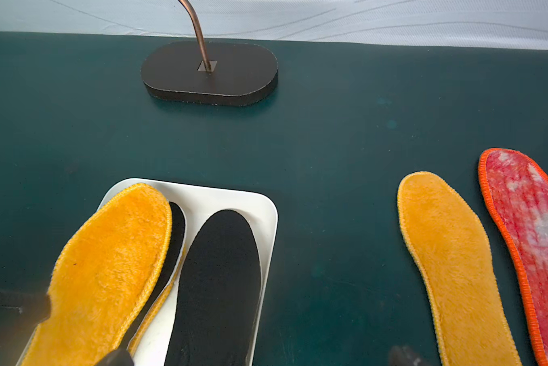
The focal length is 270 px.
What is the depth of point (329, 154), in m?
0.36
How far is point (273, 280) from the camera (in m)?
0.28
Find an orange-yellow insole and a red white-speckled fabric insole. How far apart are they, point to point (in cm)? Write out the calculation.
Orange-yellow insole: pixel (446, 238), depth ≈ 28.1 cm
Red white-speckled fabric insole: pixel (526, 204), depth ≈ 29.3 cm
Gap in the image plane ≈ 10.2 cm
Depth gap = 29.3 - 28.1 = 1.2 cm
Straight-line distance = sqrt(gap in the image plane^2 + depth gap^2) = sqrt(10.2^2 + 1.2^2) = 10.3 cm
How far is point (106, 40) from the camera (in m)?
0.54
